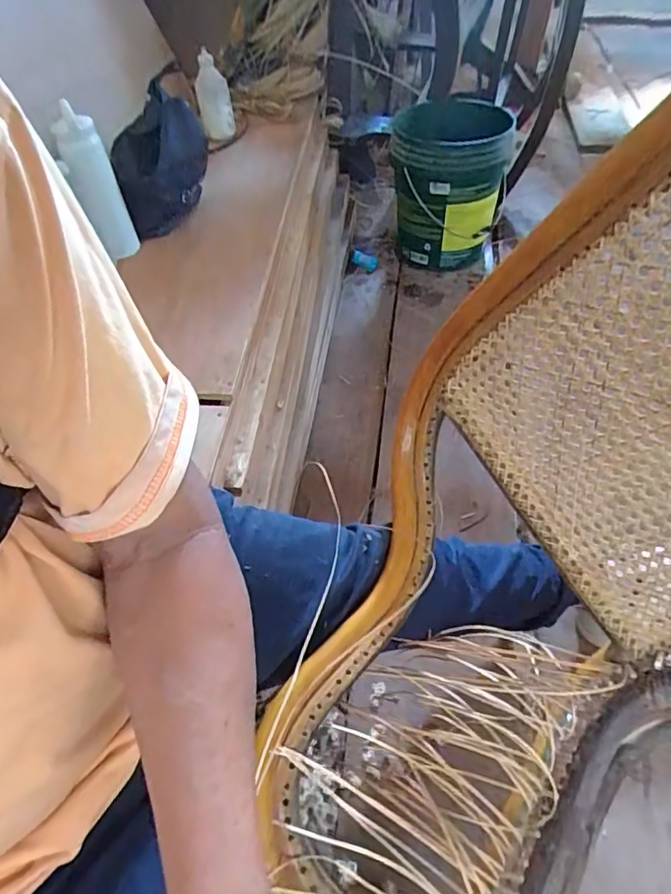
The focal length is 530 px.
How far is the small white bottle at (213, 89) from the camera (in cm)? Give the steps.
Edge pixels: (203, 46), (222, 143)
Real size ≈ 22.8 cm
Apparent size = √((222 - 203)² + (143 - 46)²) = 99 px
Depth = focal length · real size / apparent size = 530 · 22.8 / 99 = 122.1 cm
